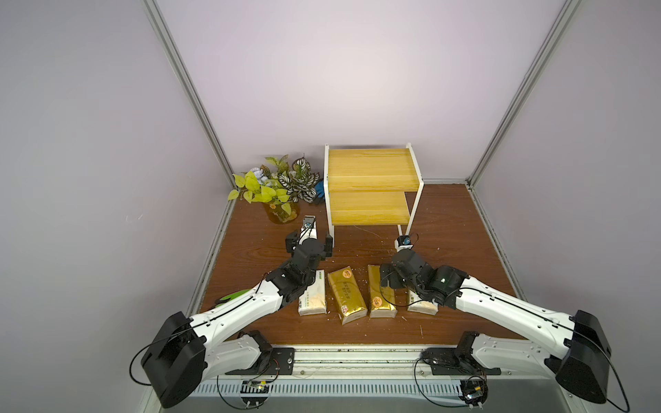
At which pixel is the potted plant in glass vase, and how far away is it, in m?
(281, 184), 0.850 m
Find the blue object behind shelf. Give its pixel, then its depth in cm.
(320, 193), 115.4 cm
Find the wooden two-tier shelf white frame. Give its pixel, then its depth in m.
(368, 187), 0.764 m
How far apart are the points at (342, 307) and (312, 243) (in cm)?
28.4
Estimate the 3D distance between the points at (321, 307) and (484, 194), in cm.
92.4
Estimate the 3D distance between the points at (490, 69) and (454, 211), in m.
0.637
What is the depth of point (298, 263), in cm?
60.5
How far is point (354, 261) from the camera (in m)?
0.964
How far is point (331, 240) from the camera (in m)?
0.747
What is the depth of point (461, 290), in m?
0.519
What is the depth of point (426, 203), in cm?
115.4
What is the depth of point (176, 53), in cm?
80.7
